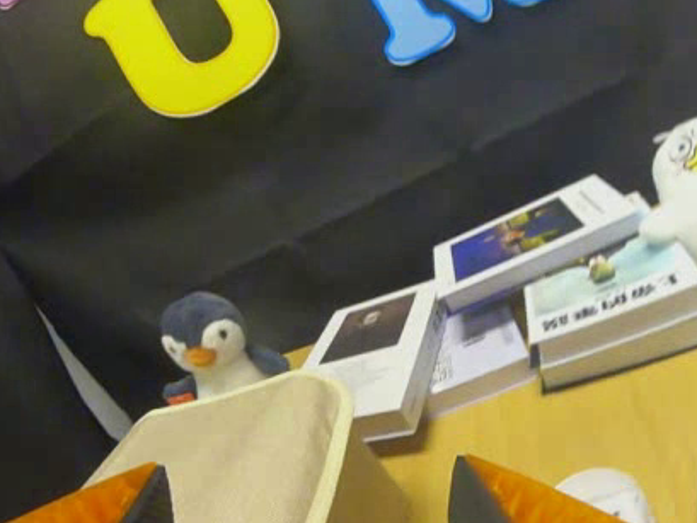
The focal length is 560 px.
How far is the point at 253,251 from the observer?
3.221ft

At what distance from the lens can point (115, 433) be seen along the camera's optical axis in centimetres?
116.7

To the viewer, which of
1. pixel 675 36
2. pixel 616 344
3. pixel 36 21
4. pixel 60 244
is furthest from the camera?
pixel 60 244

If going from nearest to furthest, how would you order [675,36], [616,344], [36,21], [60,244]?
[616,344] → [675,36] → [36,21] → [60,244]

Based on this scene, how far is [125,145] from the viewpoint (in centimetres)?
93.1

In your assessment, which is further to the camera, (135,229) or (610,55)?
(135,229)

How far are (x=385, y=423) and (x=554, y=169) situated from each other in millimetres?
547

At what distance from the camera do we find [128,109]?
89.9 cm

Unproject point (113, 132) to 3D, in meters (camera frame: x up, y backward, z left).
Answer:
(0.268, -0.921, 0.421)

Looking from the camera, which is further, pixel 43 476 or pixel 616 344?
pixel 43 476

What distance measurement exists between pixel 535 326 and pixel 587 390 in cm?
8.6

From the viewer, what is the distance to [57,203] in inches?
39.39

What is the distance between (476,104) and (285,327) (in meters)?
0.570

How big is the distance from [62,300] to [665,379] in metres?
1.114

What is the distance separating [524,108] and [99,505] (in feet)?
2.719

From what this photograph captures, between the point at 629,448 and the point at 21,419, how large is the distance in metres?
1.048

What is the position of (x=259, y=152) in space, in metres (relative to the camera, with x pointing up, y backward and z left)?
(0.208, -0.904, 0.146)

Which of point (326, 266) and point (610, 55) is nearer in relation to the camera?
point (610, 55)

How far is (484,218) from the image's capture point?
88.5 cm

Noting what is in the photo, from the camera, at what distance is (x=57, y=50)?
86.4 centimetres

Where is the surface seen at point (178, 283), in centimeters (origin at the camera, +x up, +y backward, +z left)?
(-5.0, -103.7, 32.6)

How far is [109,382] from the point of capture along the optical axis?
1.189 meters

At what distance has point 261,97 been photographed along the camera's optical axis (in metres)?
0.863
